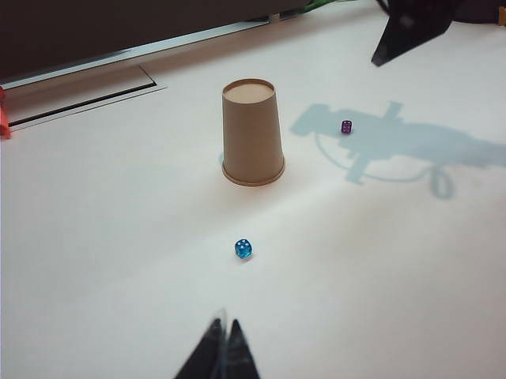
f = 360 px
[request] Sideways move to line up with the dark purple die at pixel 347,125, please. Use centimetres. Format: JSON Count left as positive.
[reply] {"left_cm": -11.6}
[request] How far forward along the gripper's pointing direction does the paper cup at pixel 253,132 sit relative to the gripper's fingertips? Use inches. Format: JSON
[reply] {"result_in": 10.6}
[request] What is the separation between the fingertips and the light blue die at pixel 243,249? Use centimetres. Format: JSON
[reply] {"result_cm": 21.7}
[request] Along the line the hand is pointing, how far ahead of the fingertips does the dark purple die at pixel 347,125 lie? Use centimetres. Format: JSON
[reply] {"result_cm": 36.9}
